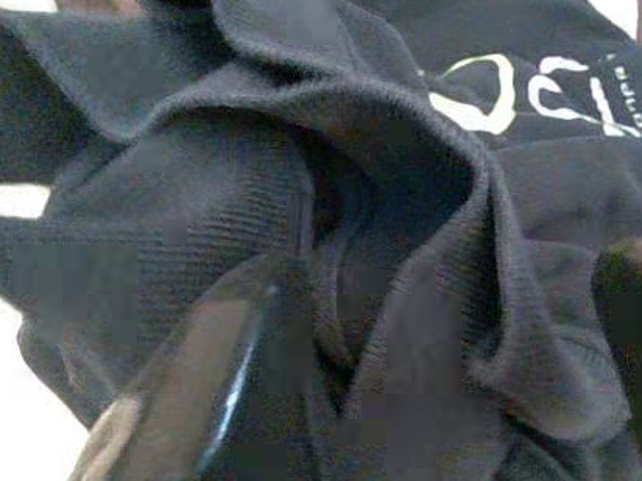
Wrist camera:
Input: Pixel 430,161 or pixel 120,400, which one's closer?
Output: pixel 120,400
Input: How far into the scene is pixel 223,75, counting from the camera (metres)?
Output: 0.110 m
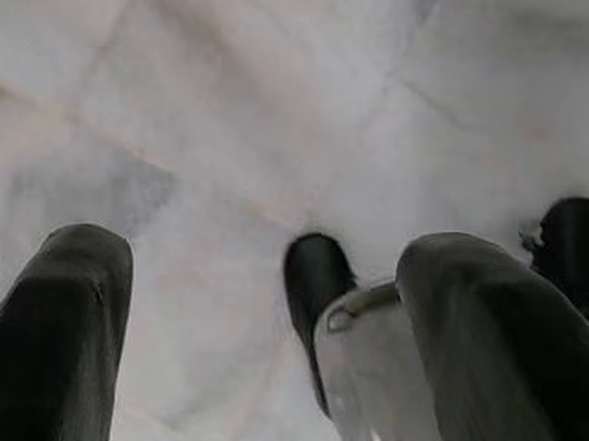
Input: How far into the scene is pixel 305,420, counting from the camera (metres)?
Output: 0.650 m
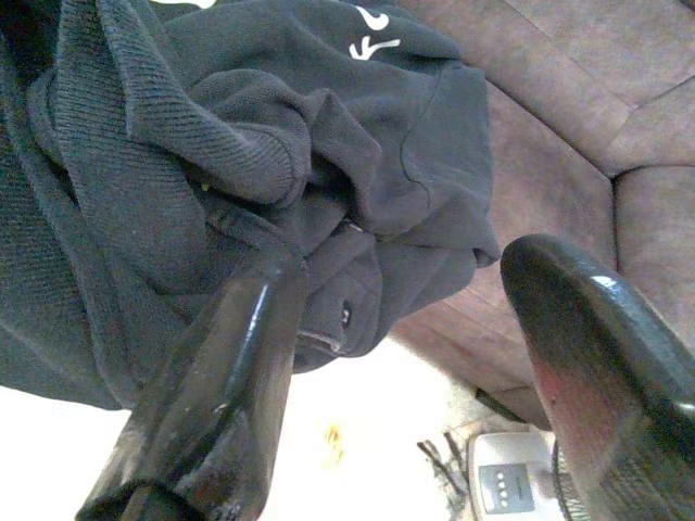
Input: How far into the scene is pixel 633,347, counting from the camera (metres)?
Output: 0.062 m
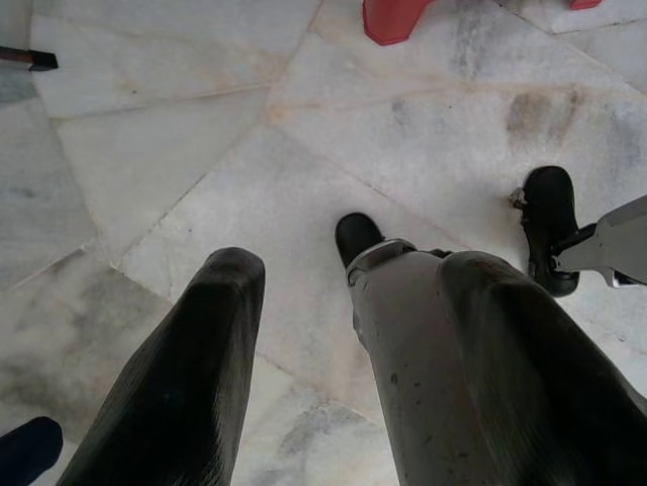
Input: How far into the scene is pixel 505,106, counting from the camera (metres)?
Output: 0.603 m
